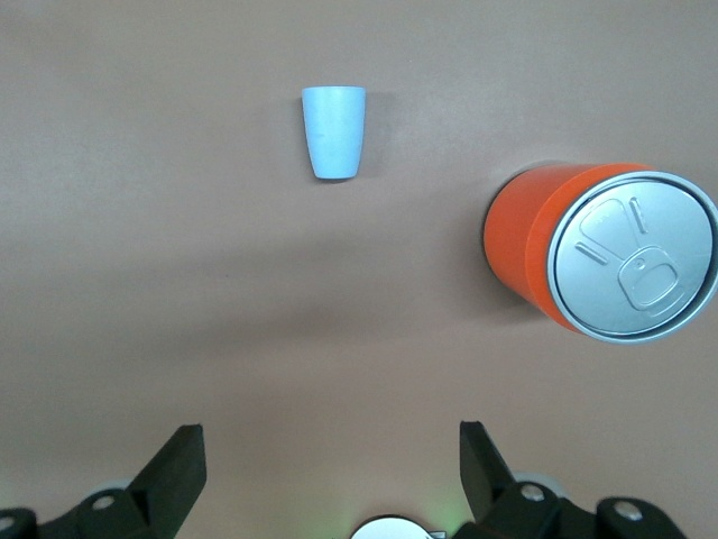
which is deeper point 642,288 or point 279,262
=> point 279,262
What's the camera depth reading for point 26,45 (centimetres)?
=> It's 54.4 cm away.
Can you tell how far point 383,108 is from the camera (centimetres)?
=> It's 55.8 cm away.
